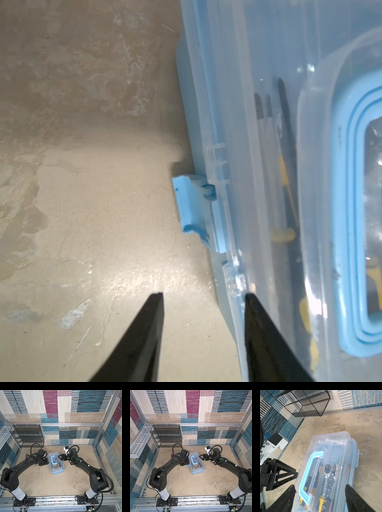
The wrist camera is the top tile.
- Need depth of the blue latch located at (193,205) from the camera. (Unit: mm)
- The camera is 181 millimeters from the blue latch located at (193,205).
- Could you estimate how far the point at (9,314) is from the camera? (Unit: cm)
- Maybe 17.9 centimeters.
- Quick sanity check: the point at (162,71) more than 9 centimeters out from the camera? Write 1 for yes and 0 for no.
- 1
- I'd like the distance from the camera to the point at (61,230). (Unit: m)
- I'd estimate 0.178 meters.
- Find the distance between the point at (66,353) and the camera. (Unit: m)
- About 0.195 meters.
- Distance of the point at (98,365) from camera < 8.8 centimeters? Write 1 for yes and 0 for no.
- 0
